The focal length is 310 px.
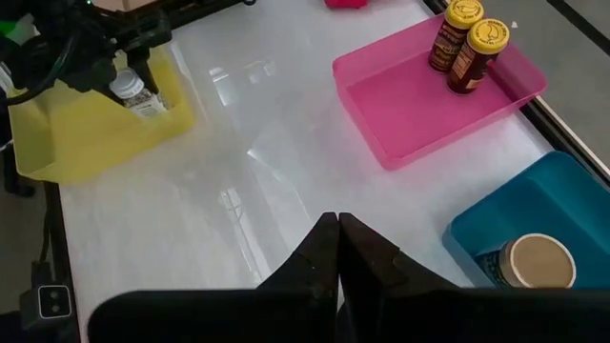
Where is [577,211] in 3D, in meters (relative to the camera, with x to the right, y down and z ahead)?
(0.352, 0.051, 0.404)

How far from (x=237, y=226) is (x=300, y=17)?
1.358 feet

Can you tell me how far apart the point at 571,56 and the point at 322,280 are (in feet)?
6.64

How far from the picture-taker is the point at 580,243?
40.2 cm

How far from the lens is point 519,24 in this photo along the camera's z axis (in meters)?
1.61

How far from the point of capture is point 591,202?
382 millimetres

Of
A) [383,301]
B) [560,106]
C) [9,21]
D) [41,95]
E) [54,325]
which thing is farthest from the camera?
[560,106]

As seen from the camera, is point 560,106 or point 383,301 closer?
point 383,301

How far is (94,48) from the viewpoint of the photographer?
13.51 inches

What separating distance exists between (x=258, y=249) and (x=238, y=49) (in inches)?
14.72

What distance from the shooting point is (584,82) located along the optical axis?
1.45 metres

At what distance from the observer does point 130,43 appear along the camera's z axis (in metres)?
0.38

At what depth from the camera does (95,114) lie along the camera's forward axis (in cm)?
54.6

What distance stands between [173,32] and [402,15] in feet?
1.46

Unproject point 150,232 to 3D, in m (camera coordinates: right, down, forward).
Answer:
(-0.239, 0.088, 0.460)

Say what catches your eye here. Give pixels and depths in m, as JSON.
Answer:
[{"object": "blue tray", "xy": [495, 227], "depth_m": 0.417}]

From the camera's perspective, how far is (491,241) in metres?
0.41

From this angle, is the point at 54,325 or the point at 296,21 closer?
the point at 54,325
